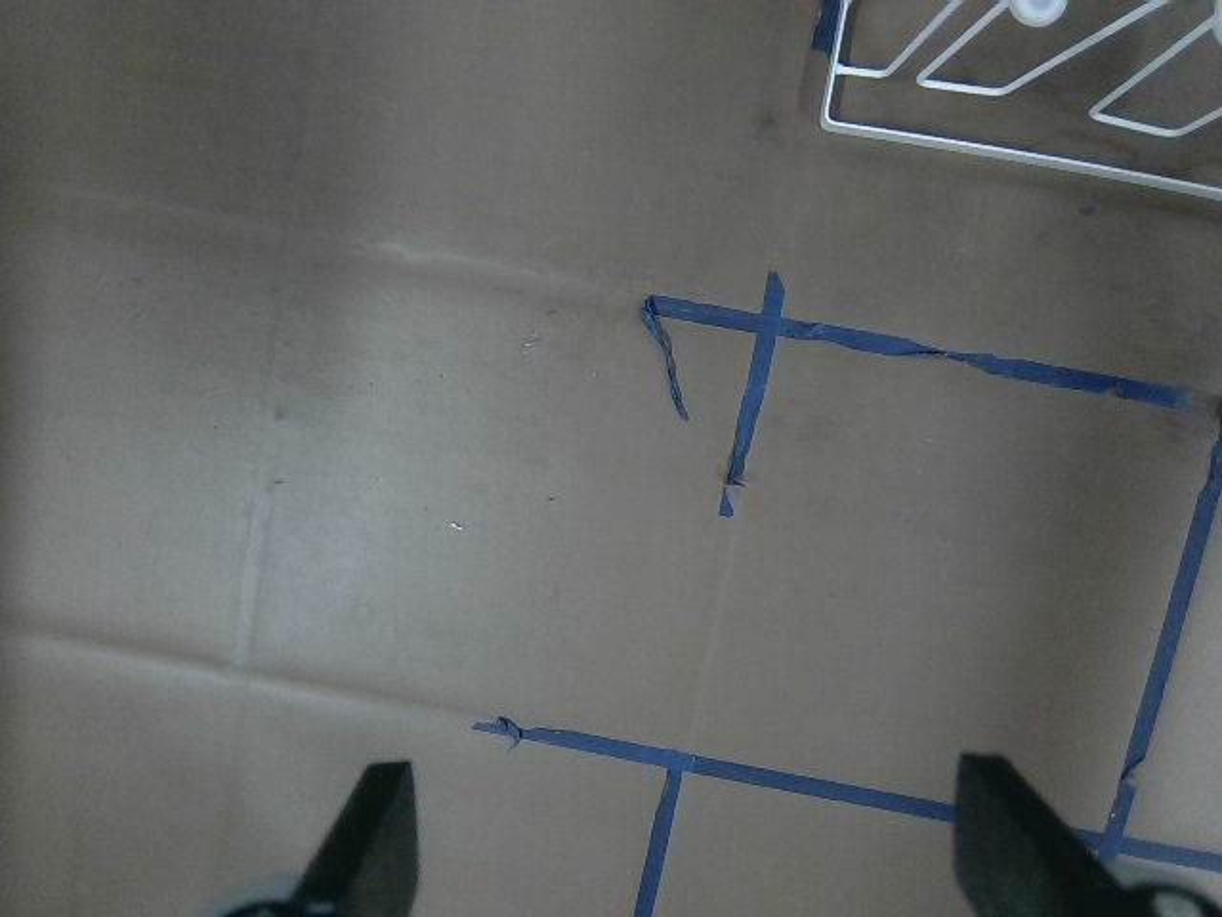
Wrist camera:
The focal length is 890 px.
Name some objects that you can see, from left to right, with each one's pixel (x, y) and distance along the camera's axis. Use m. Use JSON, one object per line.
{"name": "blue tape", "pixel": [661, 828], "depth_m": 0.492}
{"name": "blue tape", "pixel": [774, 297], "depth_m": 0.451}

